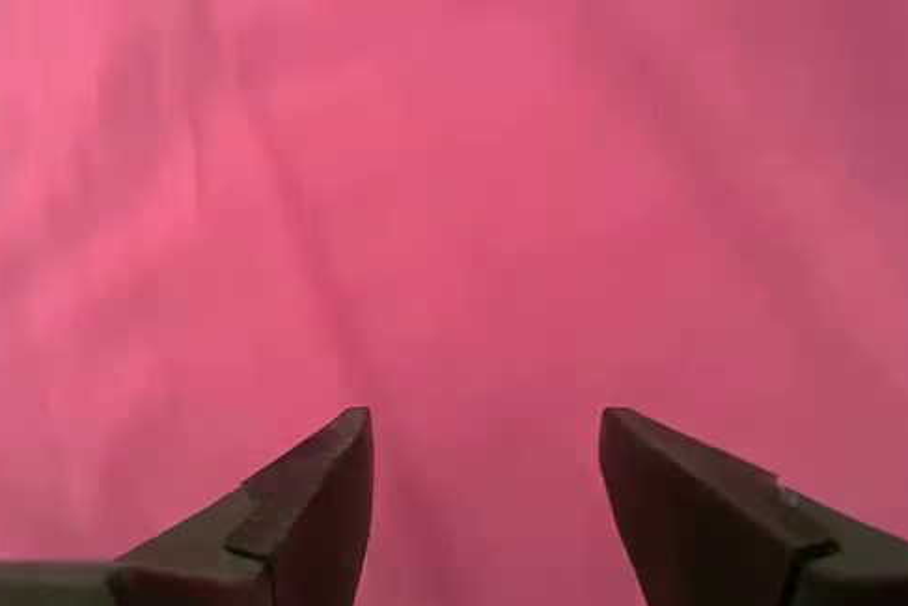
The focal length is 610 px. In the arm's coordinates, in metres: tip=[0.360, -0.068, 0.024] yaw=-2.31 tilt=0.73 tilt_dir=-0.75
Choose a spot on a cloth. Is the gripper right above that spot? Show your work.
Cloth: at (217, 217)
Going straight down, the gripper lands at: (476, 477)
Offset right in the picture ~ -0.068 m
Offset up in the picture ~ 0.068 m
Picture right, in the arm's axes = (cos(yaw), sin(yaw)) = (cos(-2.31), sin(-2.31)) = (-0.674, -0.739)
Picture up, in the arm's axes = (-sin(yaw), cos(yaw)) = (0.739, -0.674)
Move = offset right * picture right + offset up * picture up = -0.068 * (-0.674, -0.739) + 0.068 * (0.739, -0.674) = (0.096, 0.004) m
Target = tip + move = (0.360, -0.068) + (0.096, 0.004) = (0.456, -0.064) m
Distance to move = sqrt(0.096**2 + 0.004**2) = 0.096 m
Lined up (within 0.02 m)? 0.096 >= 0.02, so no
